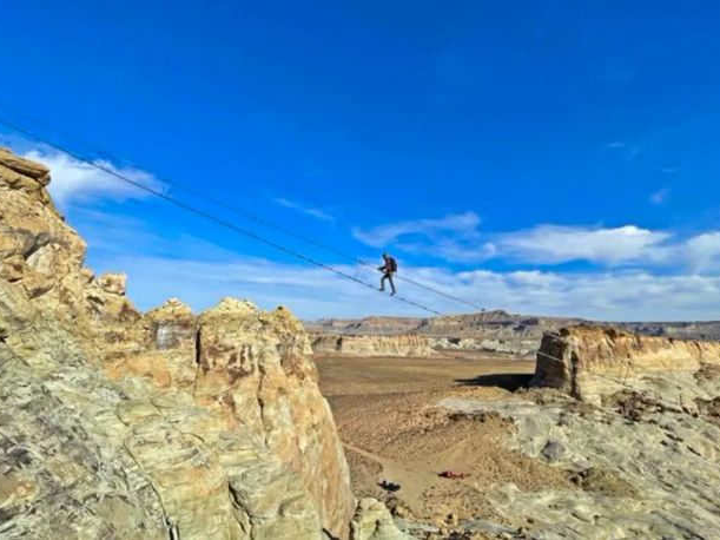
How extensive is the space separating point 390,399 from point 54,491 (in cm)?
4203

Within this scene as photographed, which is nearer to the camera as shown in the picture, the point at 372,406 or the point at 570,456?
the point at 570,456

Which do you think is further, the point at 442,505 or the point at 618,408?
the point at 618,408

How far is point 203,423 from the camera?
13.5 meters

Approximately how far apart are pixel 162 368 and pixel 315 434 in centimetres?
627

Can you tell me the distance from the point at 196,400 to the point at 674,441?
117 ft

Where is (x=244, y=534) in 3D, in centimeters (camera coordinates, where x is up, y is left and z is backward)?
(-560, 243, -1123)

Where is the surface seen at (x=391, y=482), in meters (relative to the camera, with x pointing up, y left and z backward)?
(-11.48, -1.73, -28.39)

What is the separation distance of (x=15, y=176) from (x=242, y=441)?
8061 millimetres

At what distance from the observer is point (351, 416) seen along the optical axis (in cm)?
4307

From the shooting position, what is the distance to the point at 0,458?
25.6 feet

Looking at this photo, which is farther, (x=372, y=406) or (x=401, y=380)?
(x=401, y=380)

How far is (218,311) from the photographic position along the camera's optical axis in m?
17.3

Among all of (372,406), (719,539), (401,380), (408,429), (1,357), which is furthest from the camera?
(401,380)

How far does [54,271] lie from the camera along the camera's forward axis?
1251 cm

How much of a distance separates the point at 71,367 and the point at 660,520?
27355mm

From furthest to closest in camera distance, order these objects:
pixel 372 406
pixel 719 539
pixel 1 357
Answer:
pixel 372 406 > pixel 719 539 > pixel 1 357

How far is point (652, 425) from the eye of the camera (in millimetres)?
38979

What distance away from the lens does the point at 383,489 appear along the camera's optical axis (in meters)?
27.2

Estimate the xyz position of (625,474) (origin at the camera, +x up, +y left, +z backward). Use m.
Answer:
(-12.42, -16.10, -31.48)

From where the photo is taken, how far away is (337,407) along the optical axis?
47.2 meters

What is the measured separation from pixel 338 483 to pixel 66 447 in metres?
12.6

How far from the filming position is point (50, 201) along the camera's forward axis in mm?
12925
